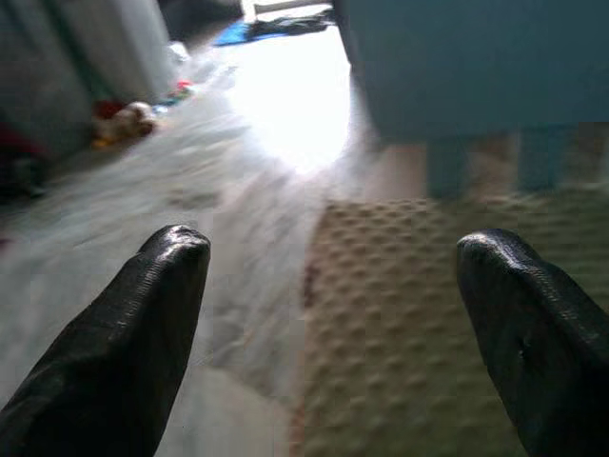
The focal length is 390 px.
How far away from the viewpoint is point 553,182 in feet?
1.20

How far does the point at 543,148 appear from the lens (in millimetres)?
353

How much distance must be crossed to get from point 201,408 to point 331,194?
0.60m

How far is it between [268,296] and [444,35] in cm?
66.0

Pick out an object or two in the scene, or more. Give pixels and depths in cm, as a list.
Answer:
- pillow [409,324]: 27.0 cm

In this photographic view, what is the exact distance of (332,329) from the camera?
0.935 feet

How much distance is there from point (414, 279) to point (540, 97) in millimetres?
193

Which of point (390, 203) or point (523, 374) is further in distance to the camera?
point (390, 203)

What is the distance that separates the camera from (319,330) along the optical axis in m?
0.29

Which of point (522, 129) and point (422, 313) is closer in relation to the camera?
point (422, 313)

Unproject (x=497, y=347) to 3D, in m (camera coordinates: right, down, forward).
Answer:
(0.040, 0.025, 0.082)

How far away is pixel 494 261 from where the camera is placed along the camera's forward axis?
84 mm

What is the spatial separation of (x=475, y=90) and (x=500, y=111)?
31 mm

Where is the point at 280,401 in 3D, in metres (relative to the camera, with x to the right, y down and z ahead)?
(-0.053, 0.317, 0.710)

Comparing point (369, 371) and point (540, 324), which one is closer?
point (540, 324)

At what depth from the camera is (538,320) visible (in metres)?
0.07

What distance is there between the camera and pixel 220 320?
33.17 inches

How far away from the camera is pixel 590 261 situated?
28.4cm
